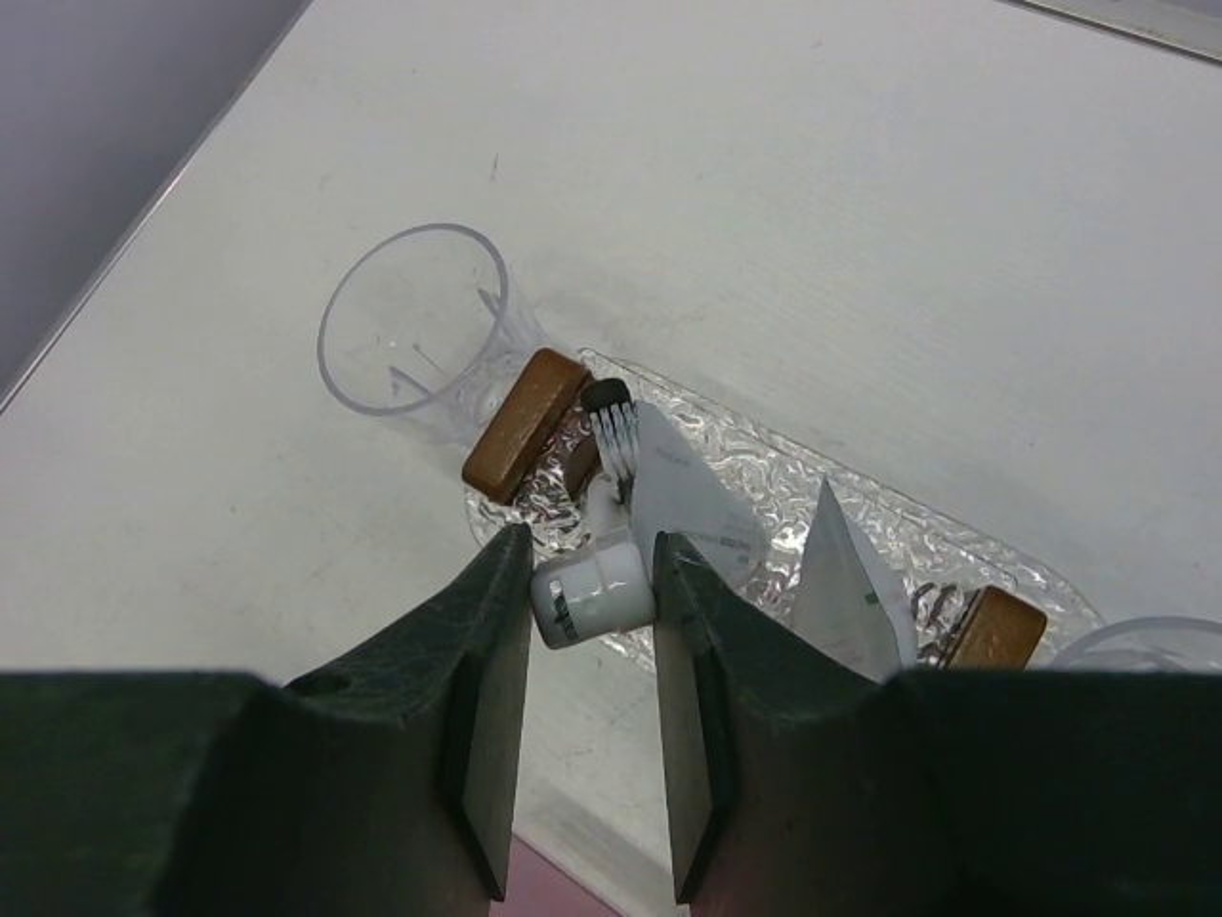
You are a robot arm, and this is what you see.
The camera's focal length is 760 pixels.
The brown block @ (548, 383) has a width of 2.0cm.
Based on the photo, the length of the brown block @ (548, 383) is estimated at 5.7cm.
